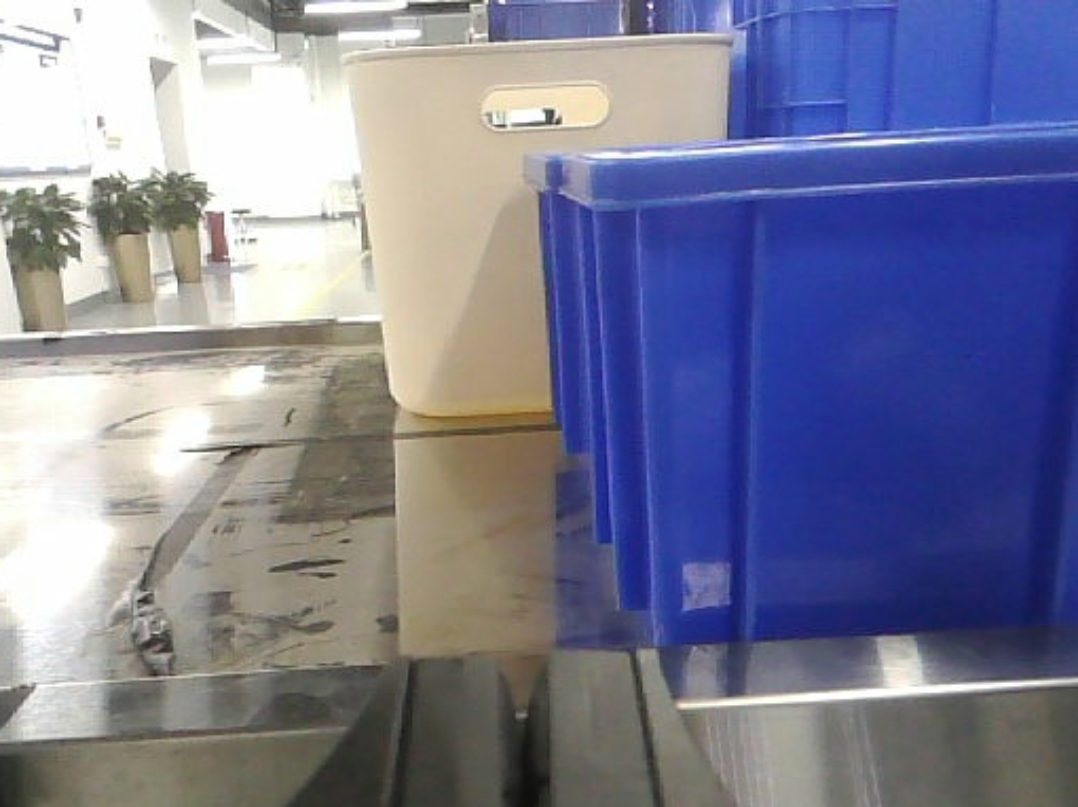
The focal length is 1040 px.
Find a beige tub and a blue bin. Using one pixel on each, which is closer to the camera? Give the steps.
Beige tub: at (506, 235), depth ~ 65.1 cm
Blue bin: at (884, 381), depth ~ 31.8 cm
Compare the depths: 31.8 < 65.1
Closer to the camera: blue bin
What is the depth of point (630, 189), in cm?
29.2
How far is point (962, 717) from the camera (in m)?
0.302
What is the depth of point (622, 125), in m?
0.639
